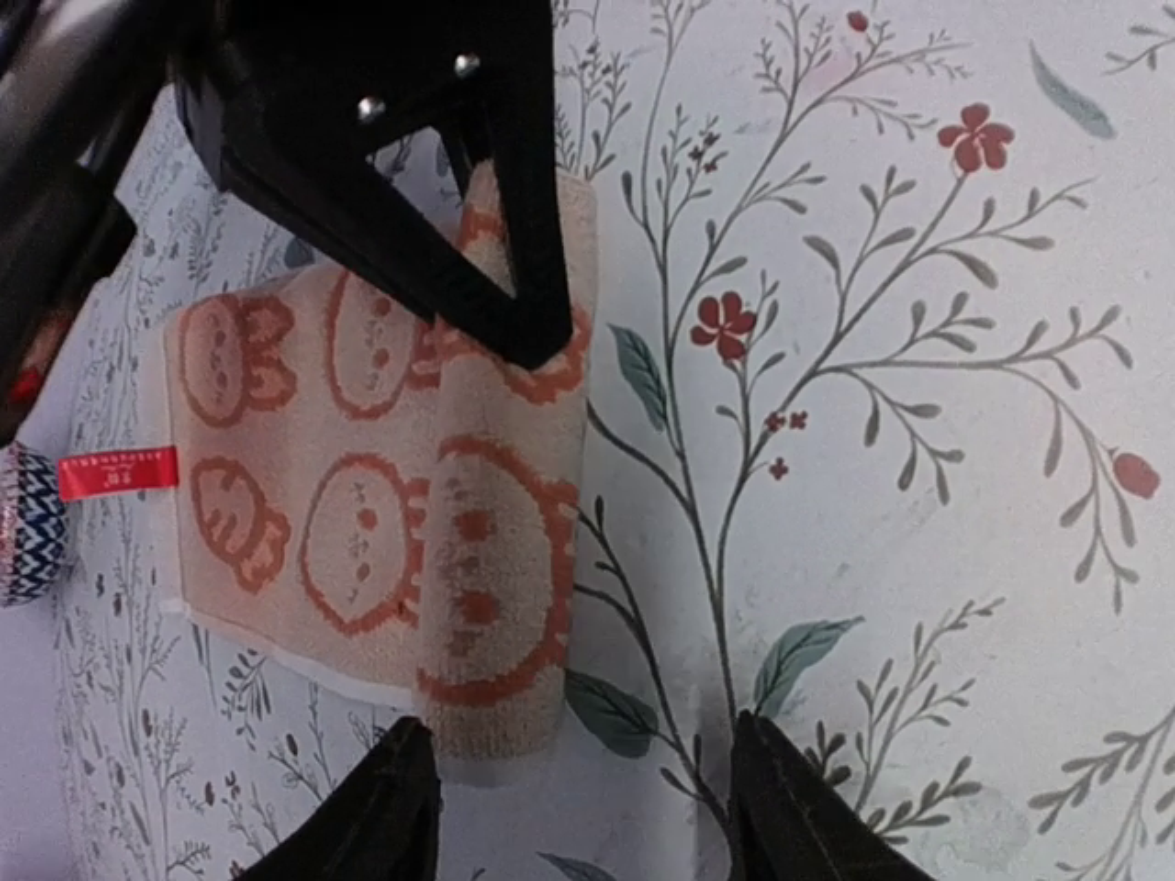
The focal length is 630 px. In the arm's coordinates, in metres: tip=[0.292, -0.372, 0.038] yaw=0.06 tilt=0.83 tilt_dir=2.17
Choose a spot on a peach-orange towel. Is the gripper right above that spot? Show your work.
Peach-orange towel: at (369, 518)
Going straight down, the gripper lands at: (664, 710)
Gap right in the image ≈ -0.078 m
Gap up in the image ≈ 0.044 m
Image right, in the arm's axes = (cos(yaw), sin(yaw)) = (cos(0.06), sin(0.06)) = (0.998, 0.060)
Image up, in the arm's axes = (-sin(yaw), cos(yaw)) = (-0.060, 0.998)
Move = gap right * image right + gap up * image up = -0.078 * (0.998, 0.060) + 0.044 * (-0.060, 0.998) = (-0.080, 0.039) m
New position = tip + move = (0.292, -0.372) + (-0.080, 0.039) = (0.212, -0.333) m
Length of the move = sqrt((-0.080)^2 + 0.039^2) = 0.089 m
Lined up (within 0.02 m)? 0.089 >= 0.02, so no
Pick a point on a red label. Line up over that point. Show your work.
Red label: at (133, 468)
Going straight down, the gripper lands at: (664, 710)
Gap right in the image ≈ -0.183 m
Gap up in the image ≈ 0.060 m
Image right, in the arm's axes = (cos(yaw), sin(yaw)) = (cos(0.06), sin(0.06)) = (0.998, 0.060)
Image up, in the arm's axes = (-sin(yaw), cos(yaw)) = (-0.060, 0.998)
Move = gap right * image right + gap up * image up = -0.183 * (0.998, 0.060) + 0.060 * (-0.060, 0.998) = (-0.186, 0.049) m
New position = tip + move = (0.292, -0.372) + (-0.186, 0.049) = (0.106, -0.323) m
Length of the move = sqrt((-0.186)^2 + 0.049^2) = 0.192 m
Lined up to begin with (within 0.02 m)? 0.192 >= 0.02, so no
